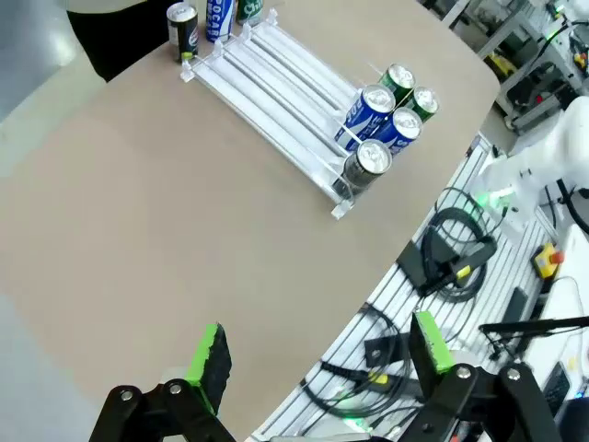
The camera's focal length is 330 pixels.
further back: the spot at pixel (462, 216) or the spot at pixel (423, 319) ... The spot at pixel (462, 216).
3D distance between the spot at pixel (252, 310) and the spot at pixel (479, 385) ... 0.422 m.
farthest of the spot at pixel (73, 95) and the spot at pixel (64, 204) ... The spot at pixel (73, 95).
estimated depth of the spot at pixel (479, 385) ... 0.085 m.
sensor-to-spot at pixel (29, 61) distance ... 1.325 m.
